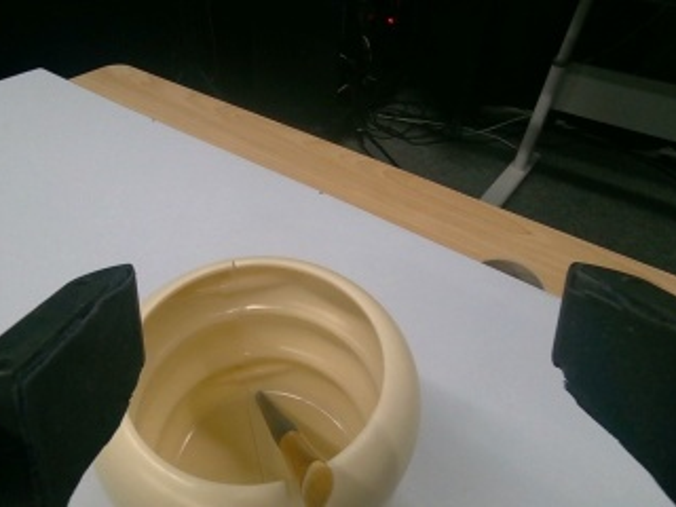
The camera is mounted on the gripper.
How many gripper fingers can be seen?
Two gripper fingers can be seen.
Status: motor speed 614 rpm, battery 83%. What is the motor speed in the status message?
The motor speed is 614 rpm.
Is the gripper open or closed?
The gripper is open.
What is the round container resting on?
A white surface on a wooden table
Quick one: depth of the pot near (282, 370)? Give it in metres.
0.215
